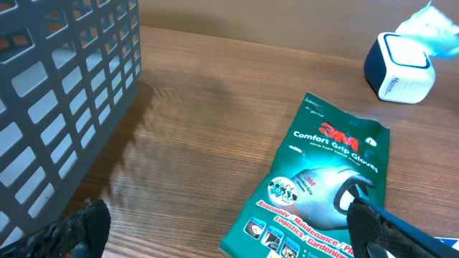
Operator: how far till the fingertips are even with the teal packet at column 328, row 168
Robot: 15.5 centimeters along the approach axis.
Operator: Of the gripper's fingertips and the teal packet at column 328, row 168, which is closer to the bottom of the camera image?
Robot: The gripper's fingertips are closer to the bottom edge than the teal packet at column 328, row 168.
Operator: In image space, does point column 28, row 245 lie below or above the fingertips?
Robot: Point column 28, row 245 appears below the fingertips in the picture.
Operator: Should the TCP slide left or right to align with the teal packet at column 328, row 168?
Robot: Going by the photo, right.
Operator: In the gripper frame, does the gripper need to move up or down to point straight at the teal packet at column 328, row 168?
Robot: It's down.
